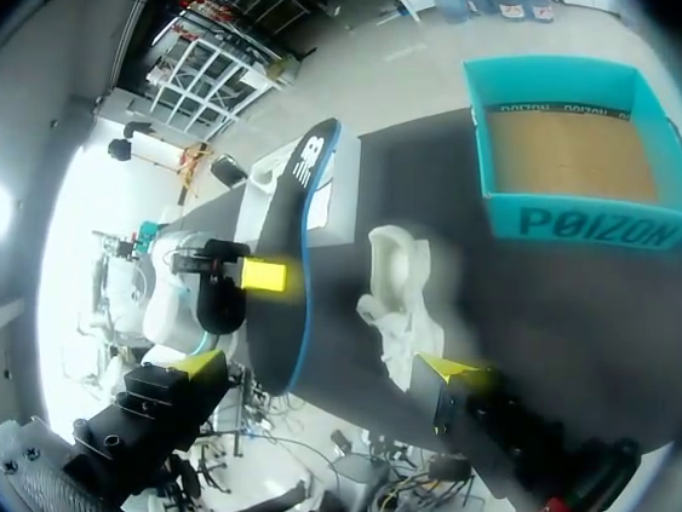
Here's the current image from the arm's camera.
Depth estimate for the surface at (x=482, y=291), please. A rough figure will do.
The depth is 15 inches.
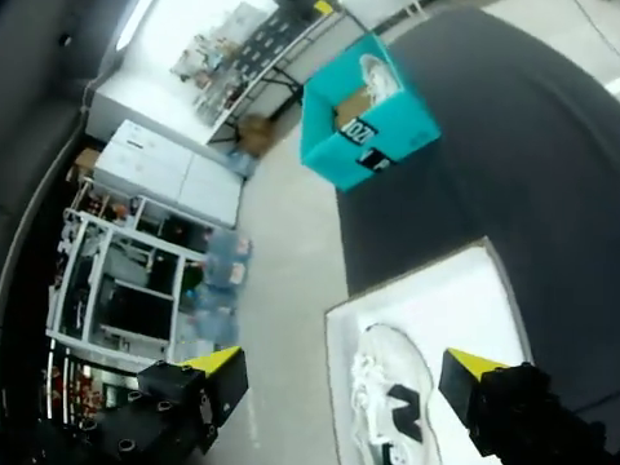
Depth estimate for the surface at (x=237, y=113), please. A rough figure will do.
The depth is 137 inches.
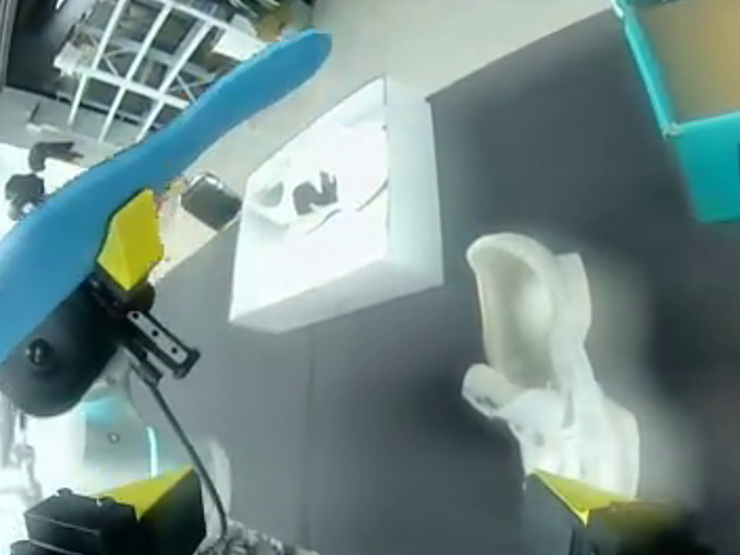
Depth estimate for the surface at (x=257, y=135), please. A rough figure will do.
The depth is 124 inches.
